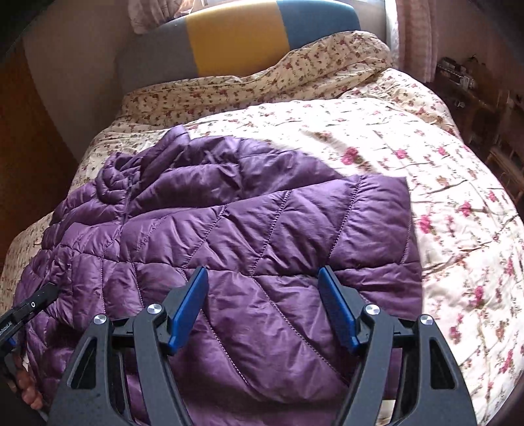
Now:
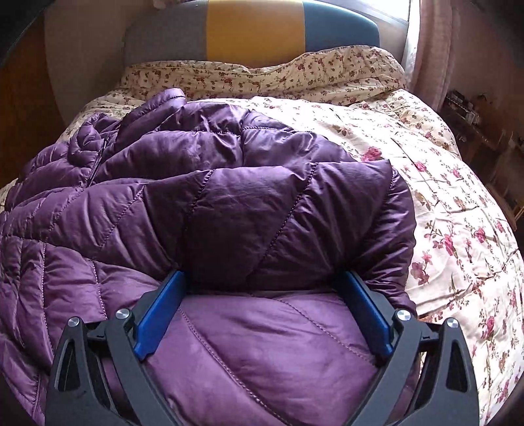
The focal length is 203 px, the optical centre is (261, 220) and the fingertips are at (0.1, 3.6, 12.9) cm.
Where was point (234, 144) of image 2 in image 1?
[234, 172]
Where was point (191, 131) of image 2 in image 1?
[200, 164]
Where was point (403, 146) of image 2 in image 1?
[384, 137]
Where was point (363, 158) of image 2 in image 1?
[342, 160]
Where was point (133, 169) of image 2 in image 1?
[160, 201]
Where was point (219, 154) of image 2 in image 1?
[225, 182]
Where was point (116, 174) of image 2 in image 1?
[148, 207]
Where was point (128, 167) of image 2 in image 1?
[156, 201]
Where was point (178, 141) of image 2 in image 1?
[191, 175]
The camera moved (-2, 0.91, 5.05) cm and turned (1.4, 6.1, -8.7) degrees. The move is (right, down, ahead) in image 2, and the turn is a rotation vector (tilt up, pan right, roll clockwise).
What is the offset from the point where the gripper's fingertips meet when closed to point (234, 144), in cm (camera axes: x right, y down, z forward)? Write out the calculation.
In image 1: (234, 172)
Lens distortion: too large to triangulate
Estimated depth: about 13.7 cm
Right of the camera: about -1.9 cm
Down from the camera: about -5.4 cm
Offset = (right, down, depth) - fingertips = (-1.9, -5.4, 13.7) - (0.1, 3.6, 12.9) = (-2.0, -9.0, 0.8) cm
If I closed now, would that point be between the fingertips? no
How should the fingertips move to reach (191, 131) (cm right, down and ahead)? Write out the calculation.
In image 1: (200, 164)
Lens distortion: too large to triangulate
Estimated depth: about 15.2 cm
Right of the camera: about -5.9 cm
Down from the camera: about -7.5 cm
Offset = (right, down, depth) - fingertips = (-5.9, -7.5, 15.2) - (0.1, 3.6, 12.9) = (-6.0, -11.1, 2.3) cm
If I closed now, would that point be between the fingertips? no
